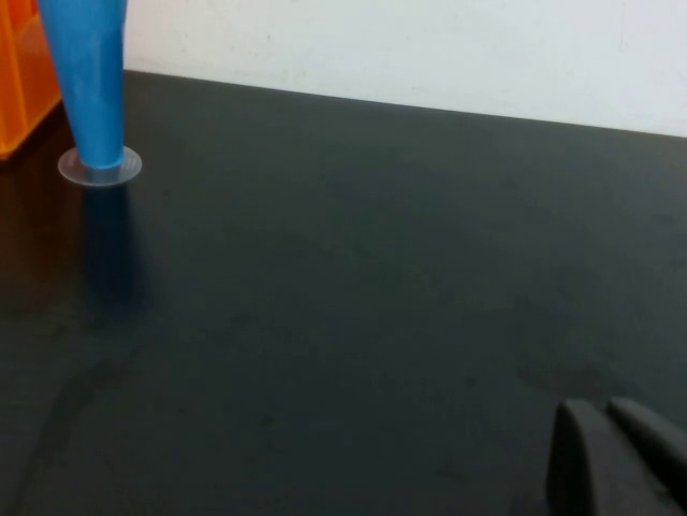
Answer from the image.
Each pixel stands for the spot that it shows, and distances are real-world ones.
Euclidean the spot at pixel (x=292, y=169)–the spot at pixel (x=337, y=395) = 14.5 cm
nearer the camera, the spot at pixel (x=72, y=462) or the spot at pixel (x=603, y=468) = the spot at pixel (x=603, y=468)
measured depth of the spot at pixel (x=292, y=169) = 34.9 cm
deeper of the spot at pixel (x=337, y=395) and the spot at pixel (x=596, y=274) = the spot at pixel (x=596, y=274)
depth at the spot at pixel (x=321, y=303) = 28.1 cm
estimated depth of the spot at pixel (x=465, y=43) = 40.3 cm
